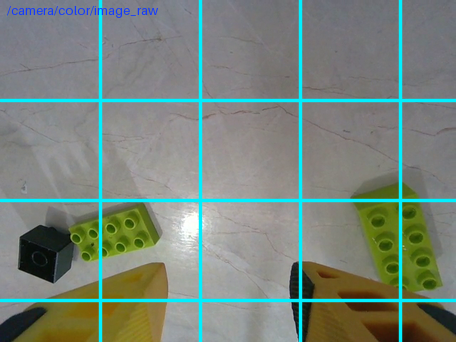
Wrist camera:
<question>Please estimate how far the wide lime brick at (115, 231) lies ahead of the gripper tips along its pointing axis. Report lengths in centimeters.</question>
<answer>9.4 centimetres.</answer>
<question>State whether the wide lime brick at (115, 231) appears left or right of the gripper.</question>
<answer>Left.</answer>
